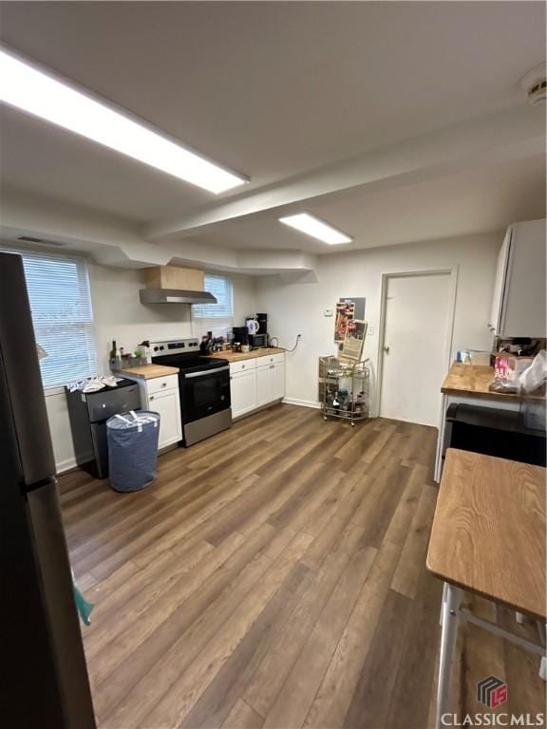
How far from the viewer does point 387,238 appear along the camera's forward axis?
342 centimetres

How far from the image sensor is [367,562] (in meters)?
1.82

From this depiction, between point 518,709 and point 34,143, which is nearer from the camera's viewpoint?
point 518,709

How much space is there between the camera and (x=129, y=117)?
1.30 m

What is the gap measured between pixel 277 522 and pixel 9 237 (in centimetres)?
302

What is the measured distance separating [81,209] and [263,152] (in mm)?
1714

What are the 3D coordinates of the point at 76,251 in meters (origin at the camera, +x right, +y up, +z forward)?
(-1.89, 1.09, 2.83)

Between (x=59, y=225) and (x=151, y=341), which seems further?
(x=151, y=341)

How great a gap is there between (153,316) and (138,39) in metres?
2.88

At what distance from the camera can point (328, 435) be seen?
12.1 feet

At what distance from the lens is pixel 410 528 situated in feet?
6.89

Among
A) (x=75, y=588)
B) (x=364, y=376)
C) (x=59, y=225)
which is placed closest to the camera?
(x=75, y=588)

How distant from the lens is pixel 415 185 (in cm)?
202

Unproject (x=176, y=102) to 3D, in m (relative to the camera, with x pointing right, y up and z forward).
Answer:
(-0.41, 1.10, 1.24)

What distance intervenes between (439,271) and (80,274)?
13.2ft

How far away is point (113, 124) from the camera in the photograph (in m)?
1.37

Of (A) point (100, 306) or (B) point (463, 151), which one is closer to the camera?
(B) point (463, 151)

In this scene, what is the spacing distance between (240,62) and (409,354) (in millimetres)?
3638

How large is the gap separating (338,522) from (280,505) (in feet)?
1.52

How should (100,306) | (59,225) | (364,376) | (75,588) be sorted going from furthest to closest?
1. (364,376)
2. (100,306)
3. (59,225)
4. (75,588)

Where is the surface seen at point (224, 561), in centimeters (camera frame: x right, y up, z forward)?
(-30, -122, 183)

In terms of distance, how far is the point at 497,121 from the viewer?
133 cm

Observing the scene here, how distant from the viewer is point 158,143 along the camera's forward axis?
1528 millimetres
